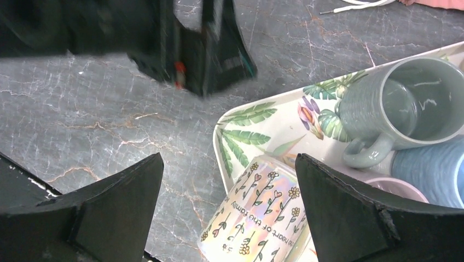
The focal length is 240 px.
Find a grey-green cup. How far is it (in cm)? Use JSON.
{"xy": [401, 106], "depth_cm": 30.6}
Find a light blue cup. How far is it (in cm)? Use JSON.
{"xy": [427, 166], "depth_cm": 25.4}
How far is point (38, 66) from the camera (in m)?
0.348
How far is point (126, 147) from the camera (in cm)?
33.5
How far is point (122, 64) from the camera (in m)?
0.343
